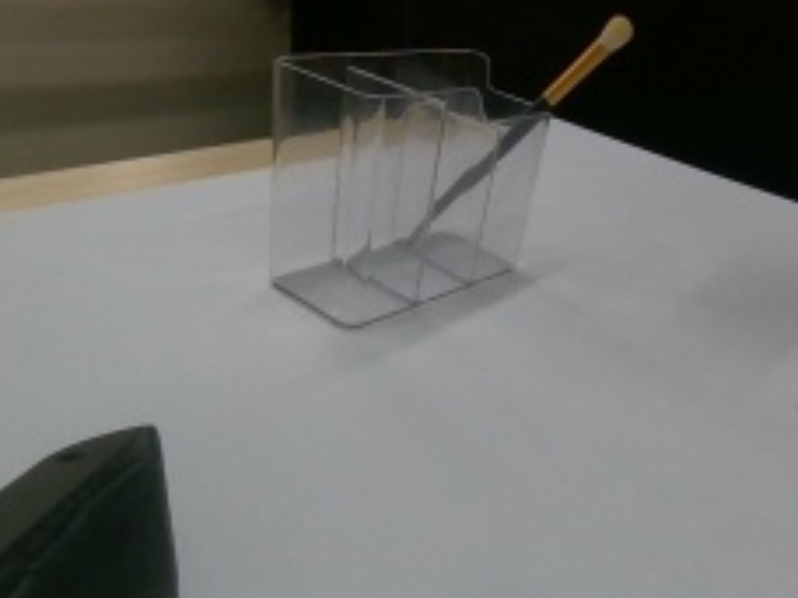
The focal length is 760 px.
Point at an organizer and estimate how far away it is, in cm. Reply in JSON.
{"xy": [407, 148], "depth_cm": 30.7}
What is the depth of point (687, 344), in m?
0.379
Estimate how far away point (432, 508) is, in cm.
25.1
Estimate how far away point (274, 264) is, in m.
0.347
